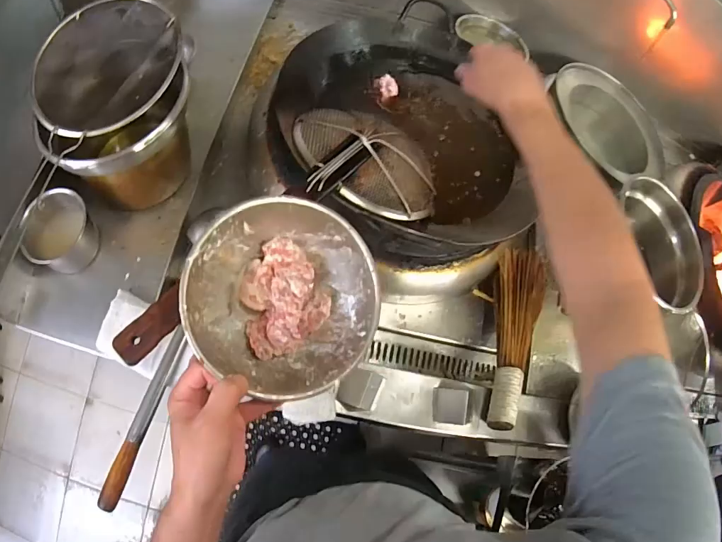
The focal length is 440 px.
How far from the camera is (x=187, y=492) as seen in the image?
0.29 m

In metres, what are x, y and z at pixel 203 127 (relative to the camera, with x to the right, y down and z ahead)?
(-0.270, -0.257, 0.704)

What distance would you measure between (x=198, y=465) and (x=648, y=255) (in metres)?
0.79

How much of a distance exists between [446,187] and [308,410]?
37.3 cm

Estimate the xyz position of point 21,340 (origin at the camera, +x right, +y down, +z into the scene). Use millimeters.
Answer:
(-1134, 238, 1130)

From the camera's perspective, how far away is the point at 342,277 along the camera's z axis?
1.384 ft

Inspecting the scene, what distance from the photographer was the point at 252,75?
0.82 metres

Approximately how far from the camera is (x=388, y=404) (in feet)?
2.01

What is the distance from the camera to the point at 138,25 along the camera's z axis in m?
0.52

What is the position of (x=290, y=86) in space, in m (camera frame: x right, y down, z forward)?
(-0.092, -0.262, 0.574)

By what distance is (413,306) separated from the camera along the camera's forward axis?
0.74m

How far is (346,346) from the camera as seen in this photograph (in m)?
0.40

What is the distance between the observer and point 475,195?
0.64 meters

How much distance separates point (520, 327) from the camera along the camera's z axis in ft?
2.18
